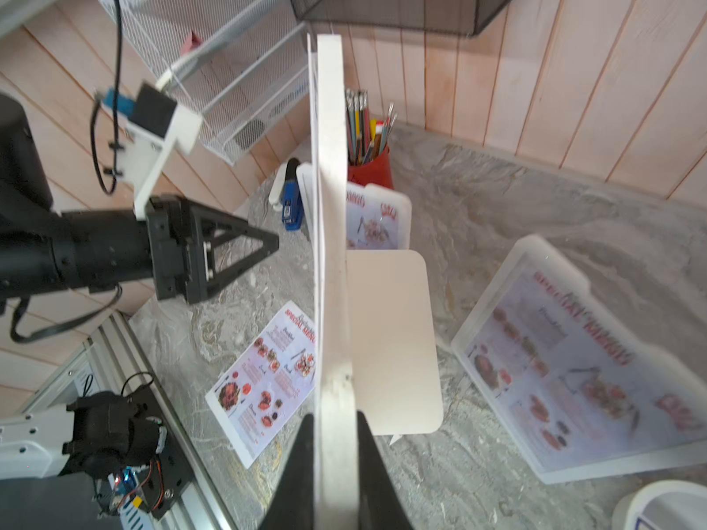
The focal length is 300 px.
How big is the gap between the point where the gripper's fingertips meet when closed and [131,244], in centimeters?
20.3

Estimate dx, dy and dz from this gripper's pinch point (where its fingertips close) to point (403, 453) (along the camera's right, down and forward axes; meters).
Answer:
(0.069, 0.179, 0.295)

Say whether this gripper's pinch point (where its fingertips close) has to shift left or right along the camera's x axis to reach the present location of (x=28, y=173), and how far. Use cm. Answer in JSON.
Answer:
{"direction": "left", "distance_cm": 18.6}

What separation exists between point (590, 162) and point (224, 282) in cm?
61.1

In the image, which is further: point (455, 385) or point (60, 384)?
point (60, 384)

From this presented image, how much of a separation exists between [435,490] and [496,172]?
0.484 metres

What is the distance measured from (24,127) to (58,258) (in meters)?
0.077

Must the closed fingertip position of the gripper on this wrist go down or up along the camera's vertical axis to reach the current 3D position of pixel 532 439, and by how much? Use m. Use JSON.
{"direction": "down", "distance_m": 0.132}

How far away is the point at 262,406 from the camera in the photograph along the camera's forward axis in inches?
18.28

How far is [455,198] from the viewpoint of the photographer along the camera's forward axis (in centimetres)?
55.4

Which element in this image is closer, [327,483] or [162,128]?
[327,483]

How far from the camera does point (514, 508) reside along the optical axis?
0.344 m

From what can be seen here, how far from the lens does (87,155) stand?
1.629 feet

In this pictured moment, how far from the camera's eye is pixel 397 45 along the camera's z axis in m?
0.603

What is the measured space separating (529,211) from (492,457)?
349 millimetres

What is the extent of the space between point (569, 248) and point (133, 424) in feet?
2.229

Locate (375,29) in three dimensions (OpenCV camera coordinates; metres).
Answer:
(0.044, -0.456, 0.613)

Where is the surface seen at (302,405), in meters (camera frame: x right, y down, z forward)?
(-0.080, 0.200, 0.451)

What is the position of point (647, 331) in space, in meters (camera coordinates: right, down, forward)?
(0.362, 0.077, 0.391)

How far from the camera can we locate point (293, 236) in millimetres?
614

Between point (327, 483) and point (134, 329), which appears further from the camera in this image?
point (134, 329)

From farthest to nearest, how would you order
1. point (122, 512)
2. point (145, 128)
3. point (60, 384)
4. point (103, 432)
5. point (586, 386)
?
point (60, 384), point (122, 512), point (103, 432), point (586, 386), point (145, 128)

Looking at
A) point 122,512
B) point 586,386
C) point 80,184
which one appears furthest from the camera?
point 80,184

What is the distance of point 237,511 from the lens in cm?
40.5

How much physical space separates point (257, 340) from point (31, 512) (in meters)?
0.459

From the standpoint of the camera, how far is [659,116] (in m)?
0.433

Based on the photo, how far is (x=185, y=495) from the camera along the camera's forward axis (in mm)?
429
